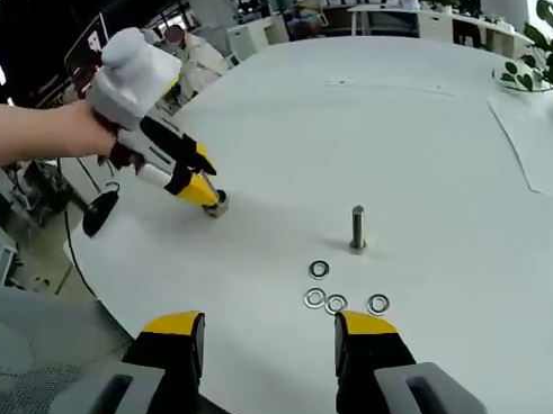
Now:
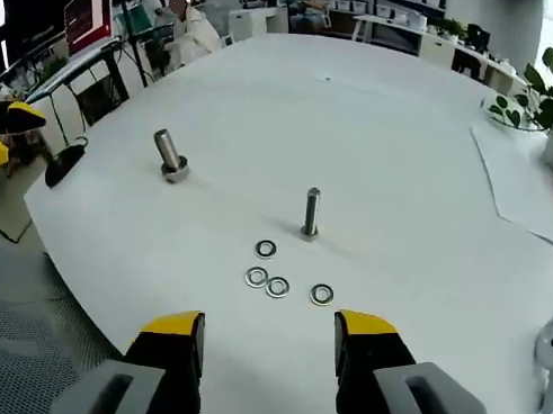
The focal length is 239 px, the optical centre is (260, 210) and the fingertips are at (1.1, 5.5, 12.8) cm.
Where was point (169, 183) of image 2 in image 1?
[212, 218]
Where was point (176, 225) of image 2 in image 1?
[227, 259]
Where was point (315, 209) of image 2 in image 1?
[362, 226]
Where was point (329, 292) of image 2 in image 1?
[384, 301]
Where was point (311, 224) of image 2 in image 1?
[359, 239]
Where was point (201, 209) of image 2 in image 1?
[248, 240]
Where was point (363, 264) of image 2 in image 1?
[413, 269]
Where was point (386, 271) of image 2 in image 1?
[436, 272]
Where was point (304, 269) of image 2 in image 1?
[359, 283]
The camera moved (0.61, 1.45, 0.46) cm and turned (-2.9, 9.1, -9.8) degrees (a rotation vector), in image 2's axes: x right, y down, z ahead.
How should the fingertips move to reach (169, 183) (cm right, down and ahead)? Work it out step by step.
In image 1: (212, 218)
Lens distortion: too large to triangulate
Estimated depth ≈ 28.8 cm
Right of the camera ≈ -11.6 cm
Down from the camera ≈ -3.4 cm
Offset = (right, down, depth) - fingertips = (-11.6, -3.4, 28.8) - (1.1, 5.5, 12.8) = (-12.7, -8.9, 16.0) cm
Would closing now pinch that exact spot? no
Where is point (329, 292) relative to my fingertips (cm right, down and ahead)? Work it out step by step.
In image 1: (384, 301)
Lens distortion: too large to triangulate
Estimated depth ≈ 18.5 cm
Right of the camera ≈ 5.7 cm
Down from the camera ≈ 6.8 cm
Offset = (right, down, depth) - fingertips = (5.7, 6.8, 18.5) - (1.1, 5.5, 12.8) = (4.6, 1.3, 5.7) cm
Would closing now pinch that exact spot? no
